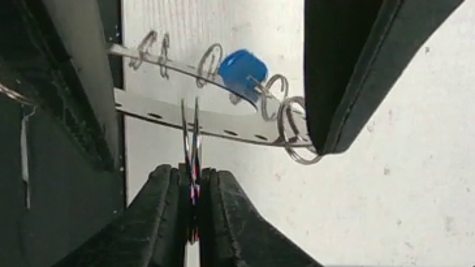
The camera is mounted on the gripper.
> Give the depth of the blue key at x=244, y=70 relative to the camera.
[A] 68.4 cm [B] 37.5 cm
B
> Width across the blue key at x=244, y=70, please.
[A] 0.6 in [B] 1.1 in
B
